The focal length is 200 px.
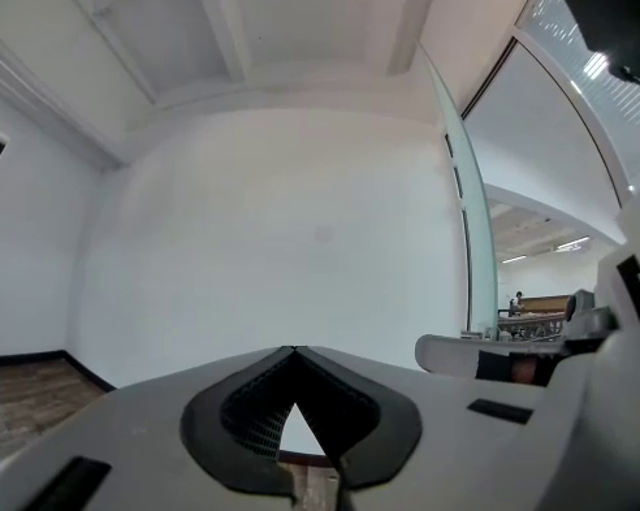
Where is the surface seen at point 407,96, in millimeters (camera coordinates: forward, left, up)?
(1543, -891, 1498)

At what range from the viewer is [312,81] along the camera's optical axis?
1.52 metres

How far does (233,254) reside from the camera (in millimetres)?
1105

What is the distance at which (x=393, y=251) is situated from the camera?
1.16 m

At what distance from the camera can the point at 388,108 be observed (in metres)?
1.48

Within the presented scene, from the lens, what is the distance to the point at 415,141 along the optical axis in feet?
4.33

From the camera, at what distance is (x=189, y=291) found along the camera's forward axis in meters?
1.05

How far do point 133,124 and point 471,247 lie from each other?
319.8 cm

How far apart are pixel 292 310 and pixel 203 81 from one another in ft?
8.44

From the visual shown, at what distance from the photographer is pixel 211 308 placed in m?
1.04

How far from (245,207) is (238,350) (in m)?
0.88

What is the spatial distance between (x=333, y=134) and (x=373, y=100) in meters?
0.68

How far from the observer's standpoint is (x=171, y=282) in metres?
1.05

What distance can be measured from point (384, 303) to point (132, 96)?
3.05 metres

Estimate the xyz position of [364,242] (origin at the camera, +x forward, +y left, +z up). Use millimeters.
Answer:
(1163, -265, 76)

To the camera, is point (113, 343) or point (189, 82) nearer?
point (113, 343)

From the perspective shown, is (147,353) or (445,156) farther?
(445,156)

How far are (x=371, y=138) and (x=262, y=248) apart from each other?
109.7cm

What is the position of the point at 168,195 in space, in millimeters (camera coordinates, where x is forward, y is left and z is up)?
(1150, 1097, 447)

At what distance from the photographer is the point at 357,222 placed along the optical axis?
1.18 m

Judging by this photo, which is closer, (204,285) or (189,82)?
(204,285)
